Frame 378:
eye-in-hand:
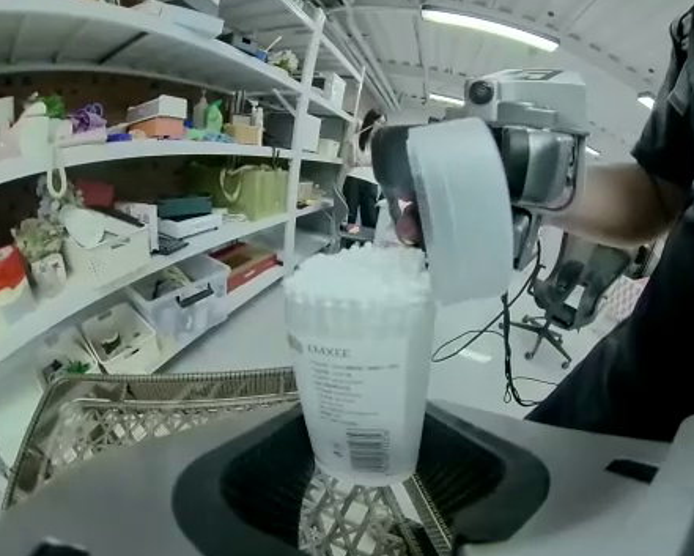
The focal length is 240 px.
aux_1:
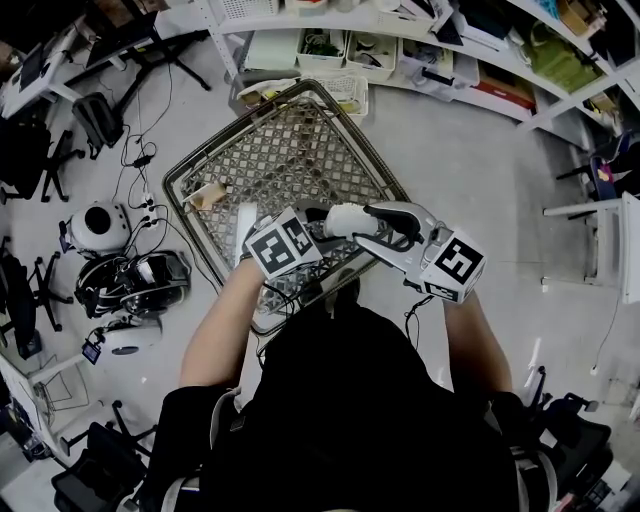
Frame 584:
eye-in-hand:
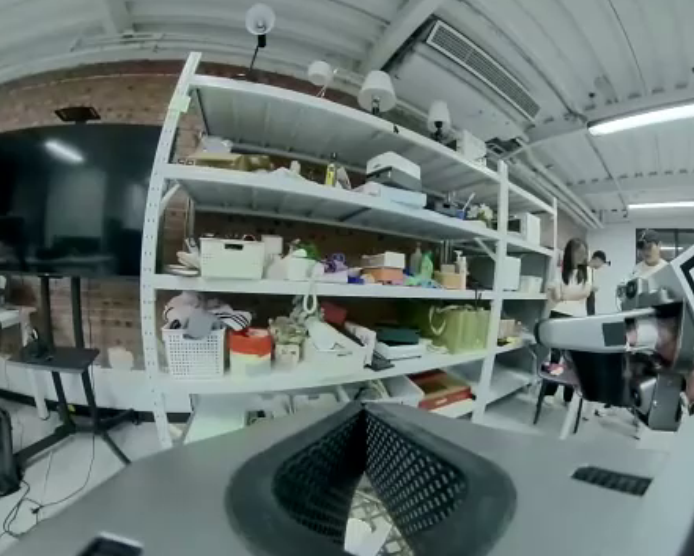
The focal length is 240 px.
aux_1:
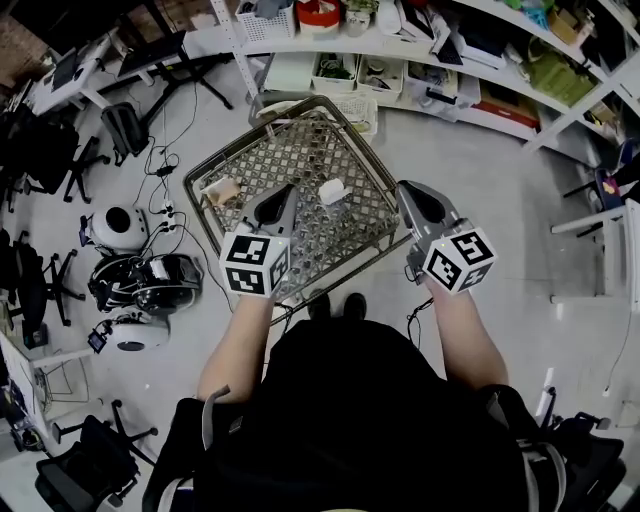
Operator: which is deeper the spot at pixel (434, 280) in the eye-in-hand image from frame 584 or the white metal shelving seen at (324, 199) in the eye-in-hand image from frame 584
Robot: The spot at pixel (434, 280) in the eye-in-hand image from frame 584 lies farther out.
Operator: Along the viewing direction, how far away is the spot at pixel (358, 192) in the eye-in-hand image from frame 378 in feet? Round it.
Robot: Approximately 8 feet.
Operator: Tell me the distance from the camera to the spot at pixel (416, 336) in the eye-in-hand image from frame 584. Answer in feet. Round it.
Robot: It's 4 feet away.
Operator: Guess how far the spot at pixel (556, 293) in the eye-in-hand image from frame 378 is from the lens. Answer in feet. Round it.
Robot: Estimated at 4 feet.
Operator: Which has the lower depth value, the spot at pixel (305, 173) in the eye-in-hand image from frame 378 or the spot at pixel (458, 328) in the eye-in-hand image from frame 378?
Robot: The spot at pixel (458, 328) in the eye-in-hand image from frame 378.
